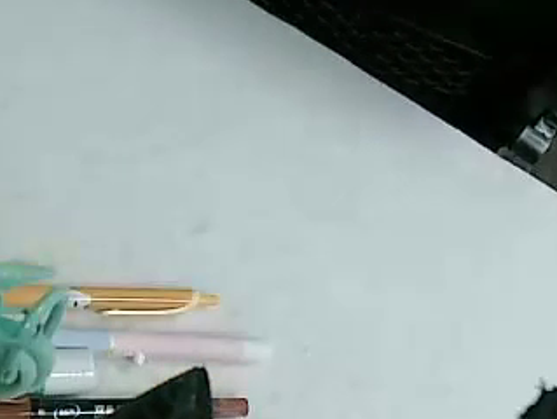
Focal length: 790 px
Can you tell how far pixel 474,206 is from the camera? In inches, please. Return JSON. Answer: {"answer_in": 19.8}
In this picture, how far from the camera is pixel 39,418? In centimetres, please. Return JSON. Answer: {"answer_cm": 33.6}
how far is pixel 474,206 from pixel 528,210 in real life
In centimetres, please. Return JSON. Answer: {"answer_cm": 4.3}
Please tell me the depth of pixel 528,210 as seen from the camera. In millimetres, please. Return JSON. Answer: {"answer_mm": 519}
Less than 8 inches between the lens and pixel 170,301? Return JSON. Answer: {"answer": false}
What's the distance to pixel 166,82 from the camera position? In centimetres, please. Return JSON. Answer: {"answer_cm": 45.9}
